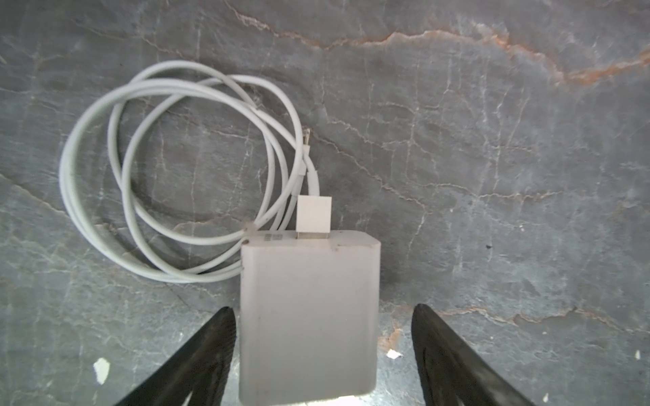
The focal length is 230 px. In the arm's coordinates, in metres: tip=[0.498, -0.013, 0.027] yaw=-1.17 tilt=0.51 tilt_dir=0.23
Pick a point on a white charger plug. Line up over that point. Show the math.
White charger plug: pixel (309, 309)
Going straight down, the gripper lands at: (323, 323)
Error right in the picture ≈ -0.007 m
Error up in the picture ≈ 0.013 m
Picture right, in the arm's axes = (cos(yaw), sin(yaw)) = (cos(-1.17), sin(-1.17)) = (0.390, -0.921)
Picture up, in the arm's axes = (-sin(yaw), cos(yaw)) = (0.921, 0.390)
Move = error right * picture right + error up * picture up = -0.007 * (0.390, -0.921) + 0.013 * (0.921, 0.390) = (0.009, 0.012) m
New position = tip + move = (0.498, -0.013) + (0.009, 0.012) = (0.507, -0.001) m
Distance to move = sqrt(0.009^2 + 0.012^2) = 0.015 m
Lined up before the move (within 0.02 m)? 0.015 < 0.02, so yes
